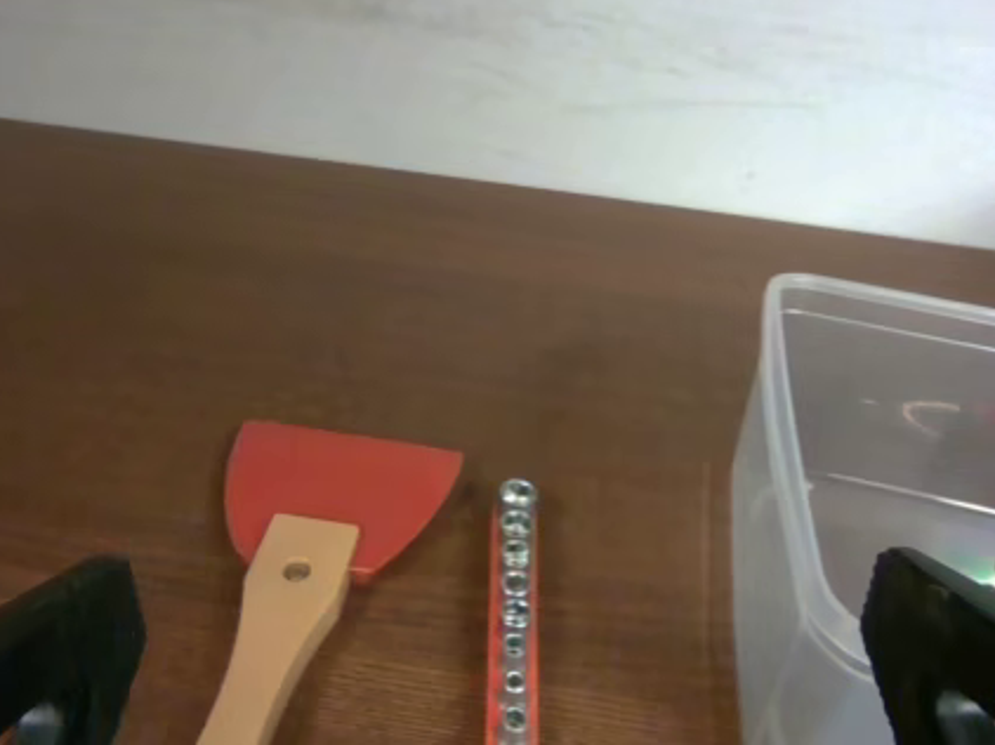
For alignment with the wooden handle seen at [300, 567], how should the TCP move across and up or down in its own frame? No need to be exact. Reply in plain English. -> Go 0.07 metres left and 0.13 metres down.
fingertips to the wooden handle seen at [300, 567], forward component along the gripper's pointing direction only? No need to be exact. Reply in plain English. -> Approx. 0.14 metres.
